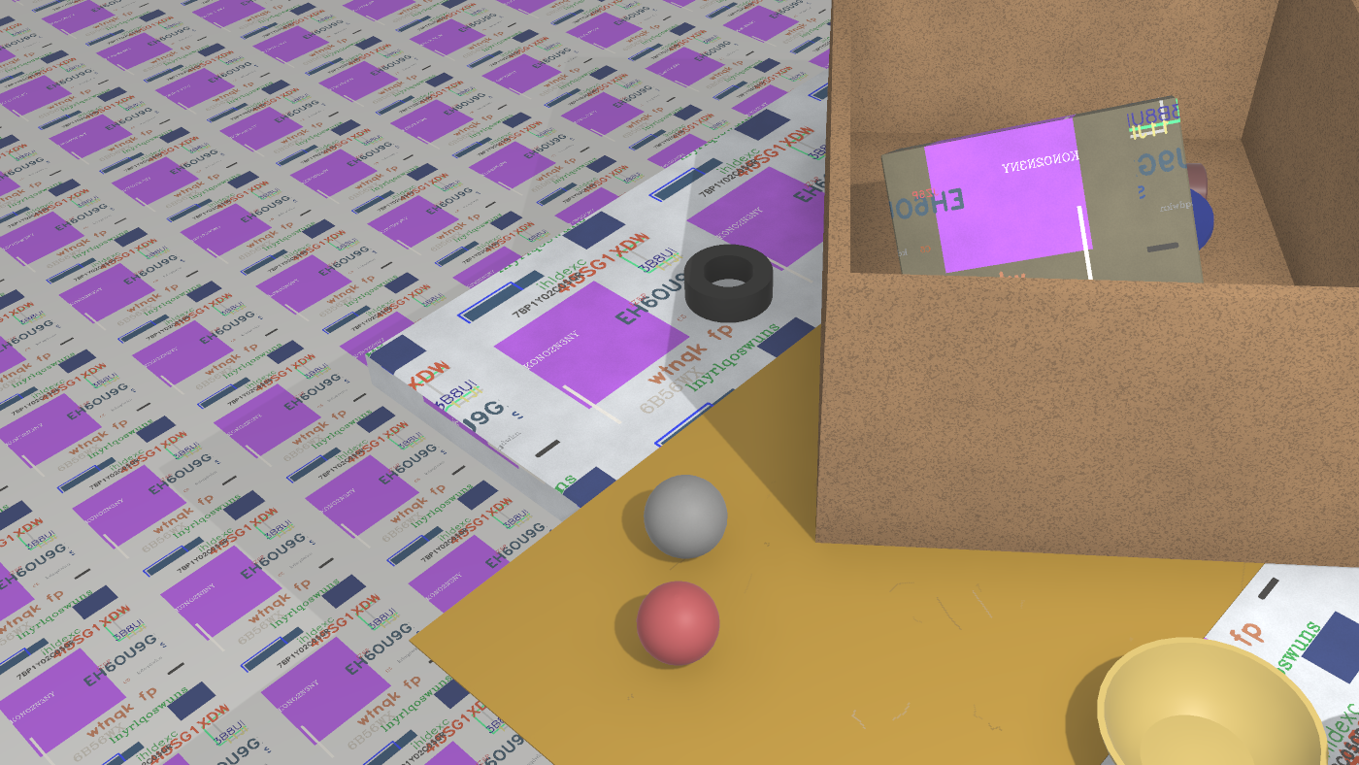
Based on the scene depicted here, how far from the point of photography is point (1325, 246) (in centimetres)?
82.7

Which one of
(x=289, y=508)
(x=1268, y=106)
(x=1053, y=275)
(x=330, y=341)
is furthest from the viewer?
(x=330, y=341)

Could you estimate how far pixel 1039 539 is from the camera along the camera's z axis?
0.722m

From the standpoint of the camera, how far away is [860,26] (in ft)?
3.170

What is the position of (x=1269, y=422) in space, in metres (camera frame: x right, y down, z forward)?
(0.272, 0.019, 0.656)

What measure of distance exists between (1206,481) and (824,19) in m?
1.824

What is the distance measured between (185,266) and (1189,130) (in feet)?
4.570

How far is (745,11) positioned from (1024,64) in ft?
4.945

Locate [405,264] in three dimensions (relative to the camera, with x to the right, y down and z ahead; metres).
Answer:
(-0.371, -0.159, 1.922)

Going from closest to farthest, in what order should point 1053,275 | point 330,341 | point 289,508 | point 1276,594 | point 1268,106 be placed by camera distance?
1. point 1276,594
2. point 1053,275
3. point 1268,106
4. point 289,508
5. point 330,341

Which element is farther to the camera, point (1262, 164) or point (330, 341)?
point (330, 341)

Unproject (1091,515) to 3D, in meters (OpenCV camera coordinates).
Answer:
(0.205, 0.066, 0.707)

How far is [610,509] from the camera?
0.762m

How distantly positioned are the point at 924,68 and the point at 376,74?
4.927ft

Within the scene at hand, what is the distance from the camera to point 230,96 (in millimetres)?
2265

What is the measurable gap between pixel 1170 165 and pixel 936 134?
303mm

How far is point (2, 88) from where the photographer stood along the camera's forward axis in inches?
90.82

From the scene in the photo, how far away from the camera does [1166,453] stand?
2.213 ft

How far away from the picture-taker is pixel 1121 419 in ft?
2.174

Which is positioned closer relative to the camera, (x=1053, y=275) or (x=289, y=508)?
(x=1053, y=275)

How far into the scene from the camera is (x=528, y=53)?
7.659 ft
